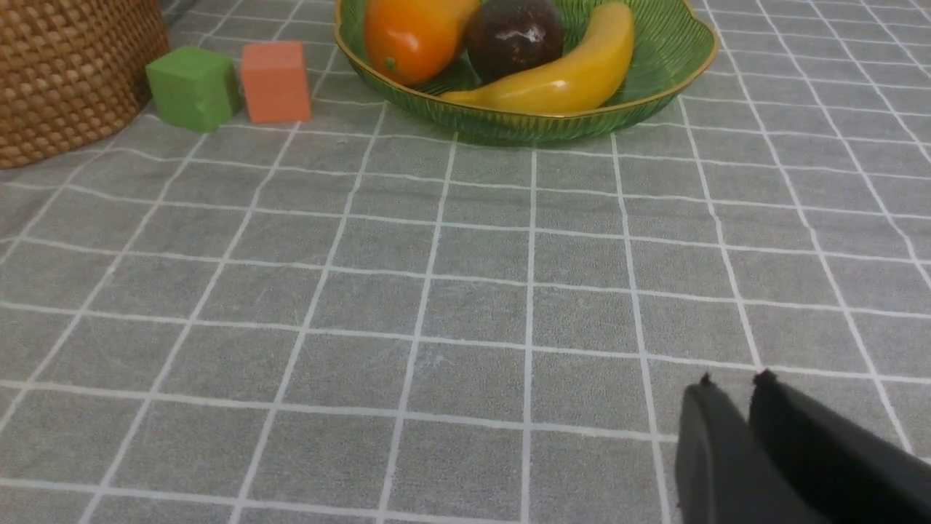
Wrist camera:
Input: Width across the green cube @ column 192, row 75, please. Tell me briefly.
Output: 0.049 meters or so.
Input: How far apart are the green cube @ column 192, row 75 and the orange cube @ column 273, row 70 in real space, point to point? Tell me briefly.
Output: About 0.044 meters.
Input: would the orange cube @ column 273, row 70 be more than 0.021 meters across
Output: Yep.
